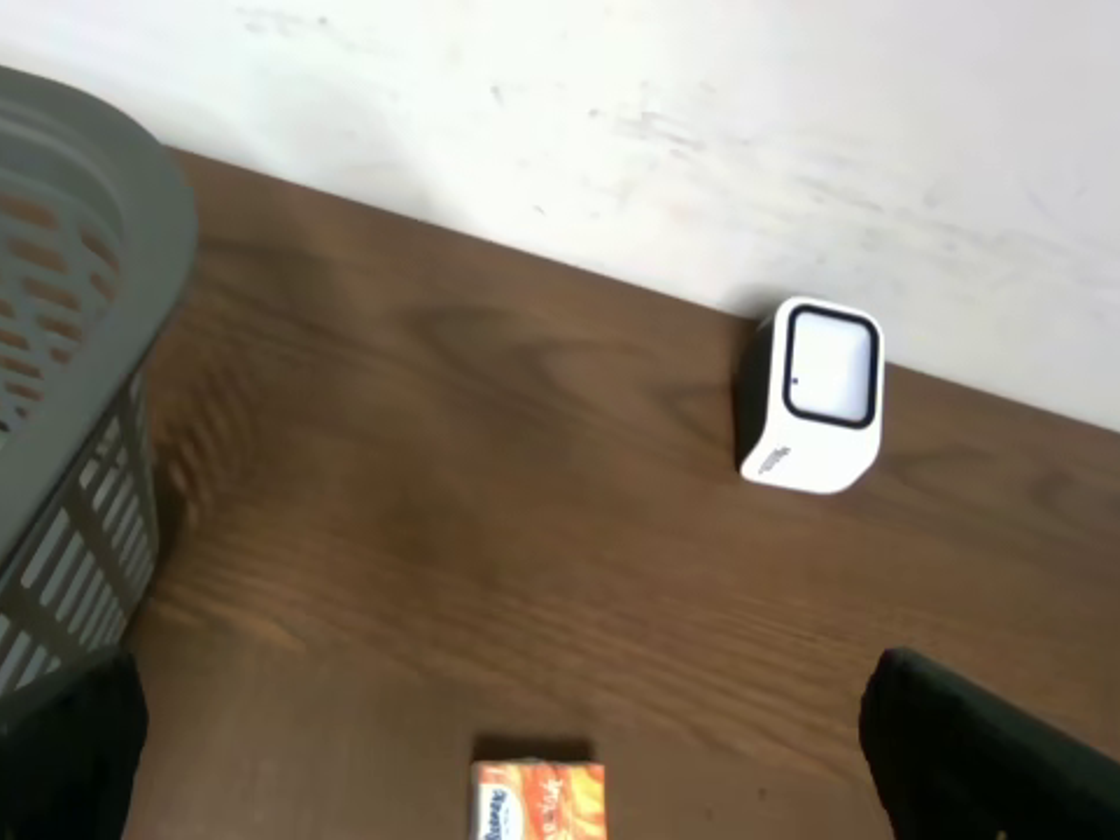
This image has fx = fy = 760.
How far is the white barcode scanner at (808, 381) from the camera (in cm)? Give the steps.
Real size ≈ 14.0 cm
Endpoints: (805, 490), (812, 299)
Size in pixels = sqrt((812 - 805)^2 + (490 - 299)^2) = 191 px
Distance = focal length * real size / size in pixels = 760 * 14.0 / 191 = 55.7 cm
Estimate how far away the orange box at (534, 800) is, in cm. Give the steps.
Real size ≈ 7.1 cm
Endpoints: (474, 800), (603, 800)
Size in pixels = 603 - 474 = 129 px
Distance = focal length * real size / size in pixels = 760 * 7.1 / 129 = 41.8 cm
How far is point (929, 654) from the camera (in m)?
0.530
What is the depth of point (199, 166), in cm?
61.0
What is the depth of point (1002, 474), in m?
0.624
